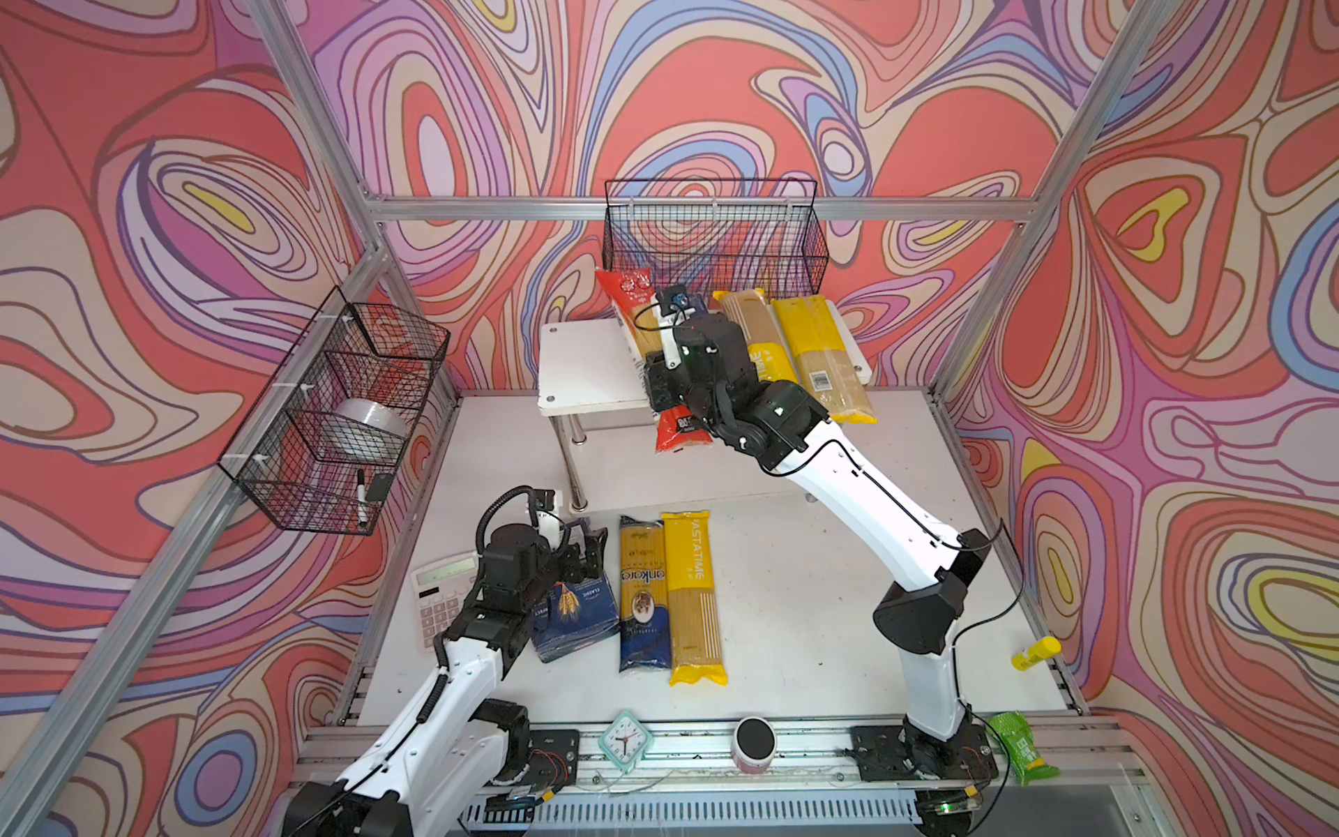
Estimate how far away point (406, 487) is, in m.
1.071
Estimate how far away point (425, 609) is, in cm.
86.9
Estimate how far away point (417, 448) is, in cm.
111.9
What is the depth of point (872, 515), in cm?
48.6
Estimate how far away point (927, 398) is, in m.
1.264
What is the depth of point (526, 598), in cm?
66.7
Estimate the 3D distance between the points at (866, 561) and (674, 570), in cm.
46.6
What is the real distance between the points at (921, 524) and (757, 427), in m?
0.180
